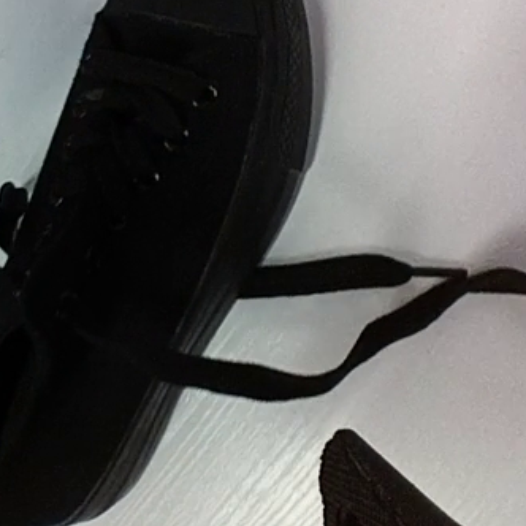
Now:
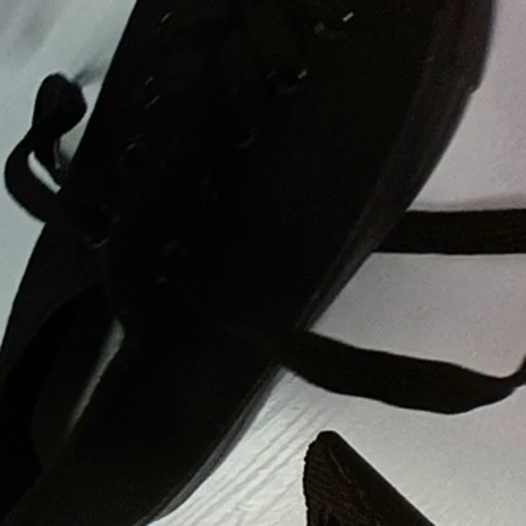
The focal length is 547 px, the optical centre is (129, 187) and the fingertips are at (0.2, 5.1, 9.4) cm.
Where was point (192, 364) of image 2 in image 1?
[93, 376]
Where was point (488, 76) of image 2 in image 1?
[315, 165]
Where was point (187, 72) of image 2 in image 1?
[78, 183]
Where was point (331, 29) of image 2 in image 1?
[173, 144]
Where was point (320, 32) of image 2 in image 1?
[167, 147]
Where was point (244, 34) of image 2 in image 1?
[112, 153]
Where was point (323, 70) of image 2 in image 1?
[172, 171]
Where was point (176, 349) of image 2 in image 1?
[81, 365]
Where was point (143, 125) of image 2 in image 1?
[52, 218]
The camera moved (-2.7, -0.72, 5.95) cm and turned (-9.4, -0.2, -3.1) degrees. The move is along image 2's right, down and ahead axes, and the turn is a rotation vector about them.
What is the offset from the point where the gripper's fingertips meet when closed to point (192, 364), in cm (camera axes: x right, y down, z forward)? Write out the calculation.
In image 1: (93, 376)
Lens distortion: small
With the camera's turn undone = (93, 376) rotated by (9.4, 0.2, 3.1) degrees = (89, 278)
Parallax in x = 89 - 192 = -103 px
Pixels from centre = 89 - 129 = -40 px
Depth = (focal length * move right - pixels from centre * move ahead) / parallax = (547 * (-2.7) - (-40) * 5.95) / (-103) = (-1476.9 - (-238)) / (-103) = -1238.9 / (-103) = 12.0 cm
Right of the camera = (x - centre x) * depth / focal length = (192 - 129) * 12.0 / 547 = 1.4 cm
Down from the camera = (y - centre y) * depth / focal length = (364 - 187) * 12.0 / 547 = 3.9 cm
Offset = (right, down, depth) - fingertips = (1.4, 3.9, 12.0) - (0.2, 5.1, 9.4) = (1.2, -1.2, 2.6) cm
Between the fingers? no
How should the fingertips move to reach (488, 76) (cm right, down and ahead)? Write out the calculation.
In image 1: (315, 165)
Lens distortion: too large to triangulate
Estimated depth ≈ 12.2 cm
Right of the camera ≈ 9.6 cm
Down from the camera ≈ -3.0 cm
Offset = (right, down, depth) - fingertips = (9.6, -3.0, 12.2) - (0.2, 5.1, 9.4) = (9.4, -8.1, 2.8) cm
Between the fingers? no
